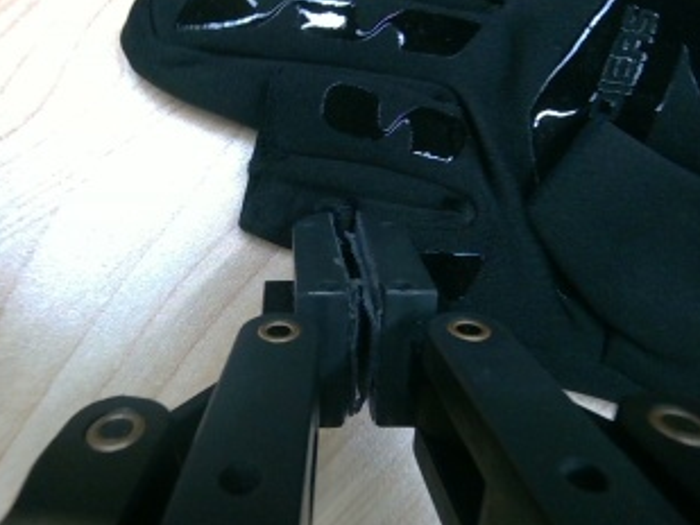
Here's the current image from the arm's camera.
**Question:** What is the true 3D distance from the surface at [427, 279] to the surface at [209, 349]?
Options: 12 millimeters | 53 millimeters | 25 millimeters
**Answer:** 53 millimeters

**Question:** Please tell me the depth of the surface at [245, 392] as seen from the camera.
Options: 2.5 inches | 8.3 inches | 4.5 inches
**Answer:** 2.5 inches

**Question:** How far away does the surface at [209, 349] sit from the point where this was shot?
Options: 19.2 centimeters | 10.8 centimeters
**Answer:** 10.8 centimeters

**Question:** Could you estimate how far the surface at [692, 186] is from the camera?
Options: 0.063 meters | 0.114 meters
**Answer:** 0.114 meters

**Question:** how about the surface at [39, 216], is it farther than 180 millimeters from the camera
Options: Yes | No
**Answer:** No

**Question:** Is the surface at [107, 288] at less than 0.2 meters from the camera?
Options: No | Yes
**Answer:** Yes

